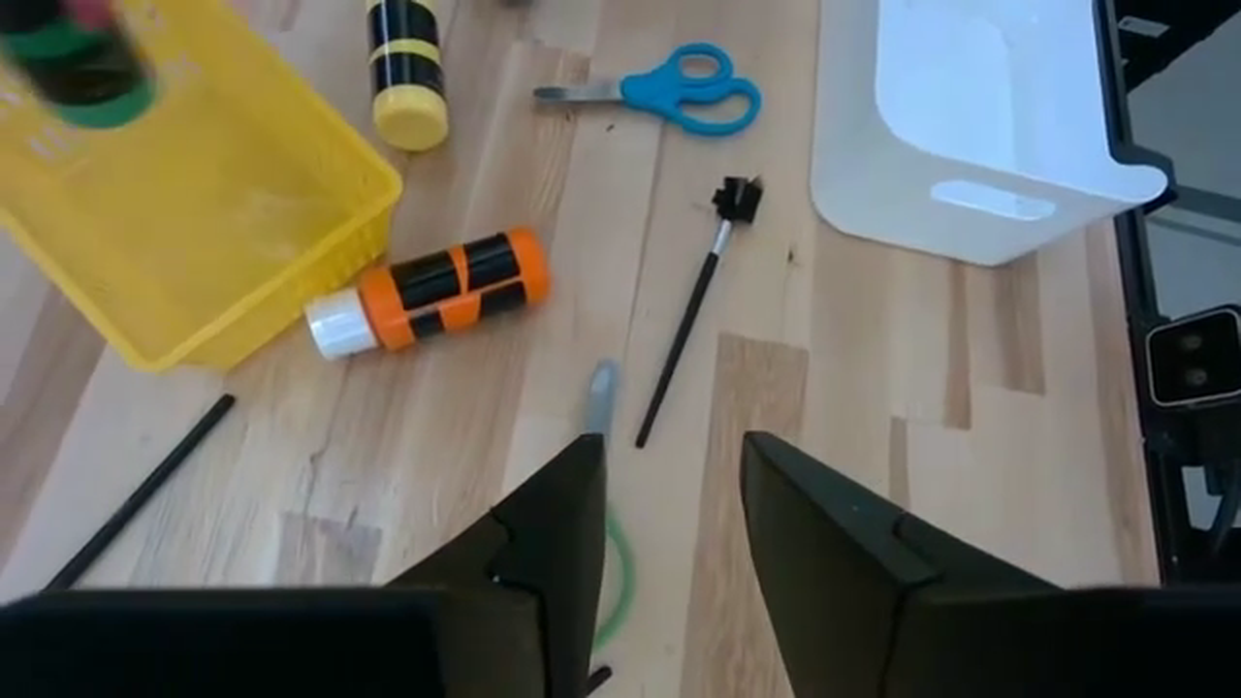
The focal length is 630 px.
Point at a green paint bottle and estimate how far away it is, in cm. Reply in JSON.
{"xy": [80, 64], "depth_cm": 18.2}
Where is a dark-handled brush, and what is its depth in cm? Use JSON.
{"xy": [739, 196], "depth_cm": 32.6}
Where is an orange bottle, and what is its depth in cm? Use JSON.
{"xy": [415, 299], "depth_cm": 25.6}
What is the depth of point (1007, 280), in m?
0.342
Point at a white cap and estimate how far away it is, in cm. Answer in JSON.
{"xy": [338, 322], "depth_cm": 25.1}
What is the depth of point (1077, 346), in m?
0.336
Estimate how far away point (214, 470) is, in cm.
25.3
